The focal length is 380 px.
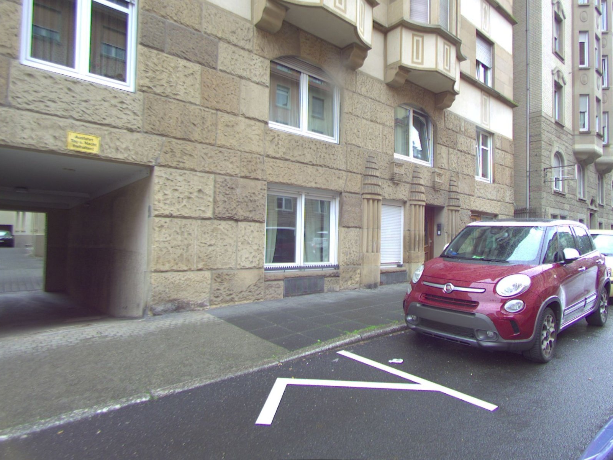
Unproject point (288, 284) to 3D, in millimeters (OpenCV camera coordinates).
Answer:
(-357, 1060, 7784)

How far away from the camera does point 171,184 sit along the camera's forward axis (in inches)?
244

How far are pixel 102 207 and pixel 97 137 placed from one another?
3.95 m

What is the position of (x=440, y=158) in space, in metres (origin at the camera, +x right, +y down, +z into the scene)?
(3.95, -2.03, 11.08)

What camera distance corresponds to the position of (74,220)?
12.1 metres

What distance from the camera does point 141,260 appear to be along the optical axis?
21.1 ft

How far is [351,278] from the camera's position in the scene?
8762 mm

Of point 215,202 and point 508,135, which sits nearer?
point 215,202

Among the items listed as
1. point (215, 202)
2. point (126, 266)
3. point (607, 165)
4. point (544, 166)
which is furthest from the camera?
point (607, 165)

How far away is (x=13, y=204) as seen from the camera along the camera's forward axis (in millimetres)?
12432

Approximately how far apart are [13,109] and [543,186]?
1809 cm

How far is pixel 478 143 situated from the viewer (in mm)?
13168

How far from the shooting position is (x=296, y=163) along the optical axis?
7.76 meters

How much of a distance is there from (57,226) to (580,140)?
23.5 meters

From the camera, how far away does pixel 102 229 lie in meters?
8.93

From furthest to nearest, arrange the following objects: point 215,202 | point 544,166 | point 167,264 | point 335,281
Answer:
1. point 544,166
2. point 335,281
3. point 215,202
4. point 167,264

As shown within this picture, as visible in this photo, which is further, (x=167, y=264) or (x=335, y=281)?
(x=335, y=281)

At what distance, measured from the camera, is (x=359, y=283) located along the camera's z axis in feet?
29.2

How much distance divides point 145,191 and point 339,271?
4258mm

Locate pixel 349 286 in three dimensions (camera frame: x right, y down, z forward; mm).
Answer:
(993, 1244, 8663)

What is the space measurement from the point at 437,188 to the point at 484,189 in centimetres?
290

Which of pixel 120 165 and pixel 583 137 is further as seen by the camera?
pixel 583 137

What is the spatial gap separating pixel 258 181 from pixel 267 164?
0.39 m
